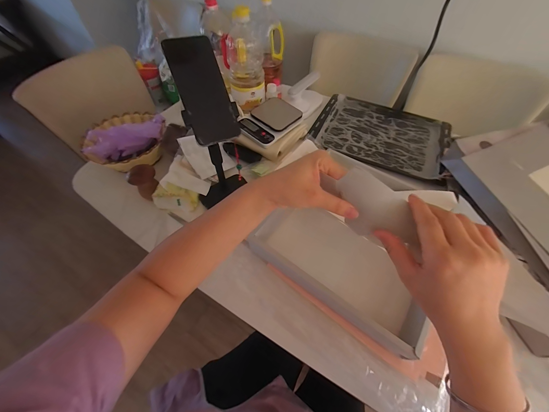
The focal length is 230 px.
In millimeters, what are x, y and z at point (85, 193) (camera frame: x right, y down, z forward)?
(-497, -34, 609)

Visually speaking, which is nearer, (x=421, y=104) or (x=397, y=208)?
(x=397, y=208)

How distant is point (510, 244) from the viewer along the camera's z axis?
1.506ft

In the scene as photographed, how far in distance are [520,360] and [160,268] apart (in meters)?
0.60

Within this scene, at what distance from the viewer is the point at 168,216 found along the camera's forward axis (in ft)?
1.86

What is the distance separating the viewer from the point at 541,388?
1.193ft

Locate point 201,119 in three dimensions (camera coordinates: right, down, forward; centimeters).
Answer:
(-11.7, -14.0, 37.4)

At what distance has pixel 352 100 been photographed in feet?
2.62

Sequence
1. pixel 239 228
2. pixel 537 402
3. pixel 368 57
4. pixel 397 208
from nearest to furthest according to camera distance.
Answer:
pixel 397 208 < pixel 239 228 < pixel 537 402 < pixel 368 57

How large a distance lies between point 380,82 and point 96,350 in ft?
4.24

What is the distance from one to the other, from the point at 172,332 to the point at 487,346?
119.1cm

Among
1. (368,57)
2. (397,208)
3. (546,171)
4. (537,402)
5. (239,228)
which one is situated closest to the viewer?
(397,208)

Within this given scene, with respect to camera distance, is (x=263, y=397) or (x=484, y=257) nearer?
(x=484, y=257)

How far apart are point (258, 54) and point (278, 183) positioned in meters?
0.55

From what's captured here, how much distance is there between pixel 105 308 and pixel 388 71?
1269mm

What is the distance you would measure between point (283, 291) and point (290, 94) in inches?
22.67

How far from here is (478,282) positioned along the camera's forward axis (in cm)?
20.3

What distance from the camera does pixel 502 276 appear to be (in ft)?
0.70

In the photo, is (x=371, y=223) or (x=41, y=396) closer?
(x=41, y=396)

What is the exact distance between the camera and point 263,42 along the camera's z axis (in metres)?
0.70

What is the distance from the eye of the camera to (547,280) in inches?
16.28

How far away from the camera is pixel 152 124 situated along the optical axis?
2.042 feet

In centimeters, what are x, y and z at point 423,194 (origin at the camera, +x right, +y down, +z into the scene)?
(31.7, -2.5, 49.2)
